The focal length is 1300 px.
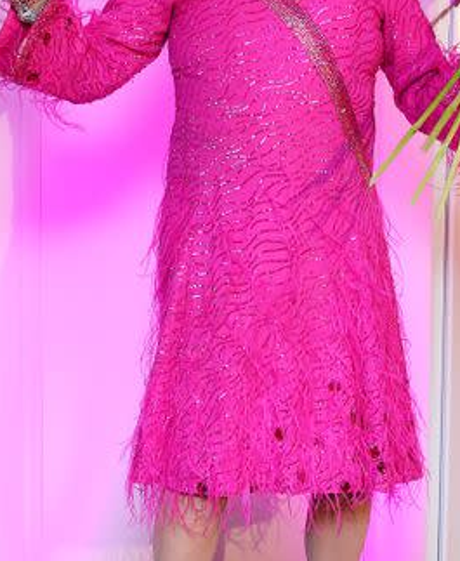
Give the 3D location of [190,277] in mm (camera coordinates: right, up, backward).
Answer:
(-60, 5, -1946)

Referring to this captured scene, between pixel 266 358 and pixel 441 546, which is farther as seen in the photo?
pixel 441 546

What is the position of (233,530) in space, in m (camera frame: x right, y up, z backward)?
(0.01, -0.53, -2.77)

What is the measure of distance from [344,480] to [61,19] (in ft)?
2.56

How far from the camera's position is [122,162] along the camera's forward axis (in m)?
2.65

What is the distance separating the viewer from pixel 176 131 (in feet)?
6.69

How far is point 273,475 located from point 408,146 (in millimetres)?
988

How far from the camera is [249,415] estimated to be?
189 centimetres

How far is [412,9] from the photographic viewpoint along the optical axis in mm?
2022

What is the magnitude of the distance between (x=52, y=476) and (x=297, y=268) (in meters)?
1.01

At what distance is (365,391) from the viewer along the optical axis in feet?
6.43

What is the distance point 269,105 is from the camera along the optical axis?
1924 mm

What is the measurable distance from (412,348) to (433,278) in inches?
7.0

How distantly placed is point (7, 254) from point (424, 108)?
38.6 inches

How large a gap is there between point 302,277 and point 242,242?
10cm

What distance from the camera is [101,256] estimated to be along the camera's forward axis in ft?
8.76

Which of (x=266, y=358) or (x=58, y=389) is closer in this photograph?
(x=266, y=358)

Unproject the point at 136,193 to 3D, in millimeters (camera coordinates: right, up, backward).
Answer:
(-193, 179, -2665)

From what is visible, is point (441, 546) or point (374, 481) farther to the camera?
point (441, 546)

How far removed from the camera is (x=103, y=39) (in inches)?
76.3

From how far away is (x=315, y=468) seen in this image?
190cm
